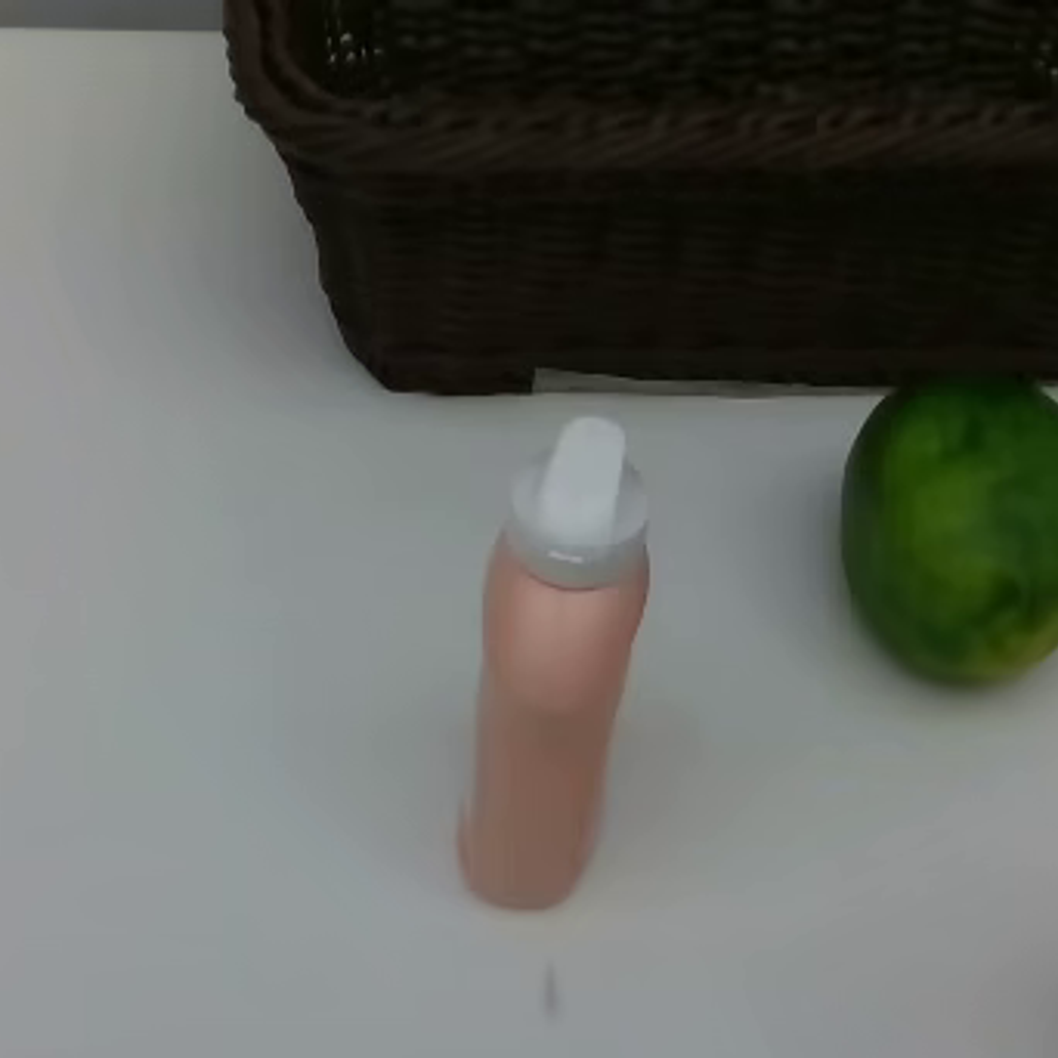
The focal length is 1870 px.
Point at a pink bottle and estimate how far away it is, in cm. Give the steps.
Position in the image: (552, 697)
Edges: (485, 655), (626, 672)
Size in the image = √((626 − 485)² + (672 − 655)²) = 142 px
Physical size ≈ 2.8 cm
Depth = focal length × physical size / size in the image = 1870 × 2.8 / 142 = 36.9 cm
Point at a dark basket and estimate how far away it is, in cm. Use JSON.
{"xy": [762, 218], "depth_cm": 48.0}
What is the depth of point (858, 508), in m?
0.468
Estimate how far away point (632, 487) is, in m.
0.354
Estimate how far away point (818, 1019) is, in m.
0.423
